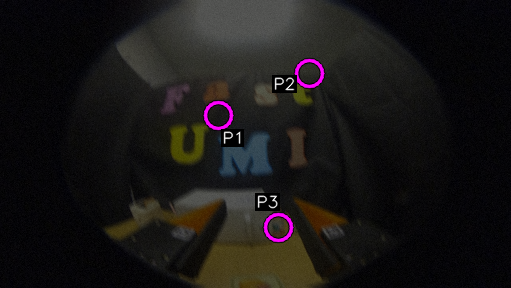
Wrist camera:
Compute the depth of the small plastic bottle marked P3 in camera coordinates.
17.6 in, roughly.
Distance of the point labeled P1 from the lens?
Maybe 35.0 in.
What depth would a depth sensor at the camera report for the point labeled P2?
Estimated at 41.1 in.
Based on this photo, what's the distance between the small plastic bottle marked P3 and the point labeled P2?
Straight line: 56.7 in.
